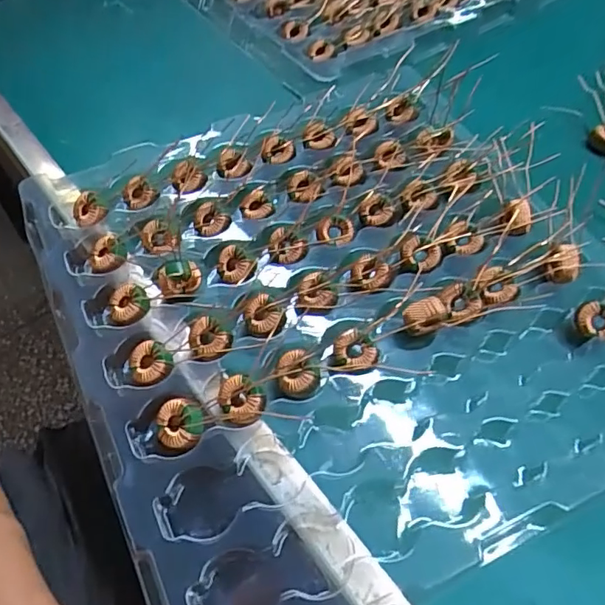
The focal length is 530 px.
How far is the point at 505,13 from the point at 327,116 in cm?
21.9

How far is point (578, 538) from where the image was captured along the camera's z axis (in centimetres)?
25.1

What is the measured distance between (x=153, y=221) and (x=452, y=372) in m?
0.181

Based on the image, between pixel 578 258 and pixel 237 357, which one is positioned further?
pixel 578 258

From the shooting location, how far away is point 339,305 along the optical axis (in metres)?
0.287

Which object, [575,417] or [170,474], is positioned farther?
[575,417]

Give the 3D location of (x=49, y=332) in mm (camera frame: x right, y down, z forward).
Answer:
(-532, 63, 1064)

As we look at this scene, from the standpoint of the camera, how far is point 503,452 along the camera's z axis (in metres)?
0.264

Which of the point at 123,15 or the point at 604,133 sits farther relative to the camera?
the point at 123,15

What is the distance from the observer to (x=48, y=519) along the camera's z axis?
0.360m

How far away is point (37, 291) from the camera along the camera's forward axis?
1123mm

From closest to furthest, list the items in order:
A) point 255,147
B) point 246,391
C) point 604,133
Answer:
point 246,391, point 255,147, point 604,133

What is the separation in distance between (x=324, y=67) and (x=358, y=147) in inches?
3.66

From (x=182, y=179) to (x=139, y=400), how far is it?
0.149 meters

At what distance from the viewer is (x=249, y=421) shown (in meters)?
0.246

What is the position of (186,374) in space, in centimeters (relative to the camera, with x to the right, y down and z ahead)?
(-6.0, 3.7, 26.9)

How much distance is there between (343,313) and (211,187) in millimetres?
118

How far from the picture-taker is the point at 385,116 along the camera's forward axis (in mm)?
379

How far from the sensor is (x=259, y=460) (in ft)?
0.818

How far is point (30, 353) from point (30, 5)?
2.468ft

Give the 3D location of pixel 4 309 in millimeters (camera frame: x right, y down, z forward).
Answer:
(-651, 15, 1091)

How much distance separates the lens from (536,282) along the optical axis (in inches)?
12.16

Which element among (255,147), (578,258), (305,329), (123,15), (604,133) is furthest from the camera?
(123,15)
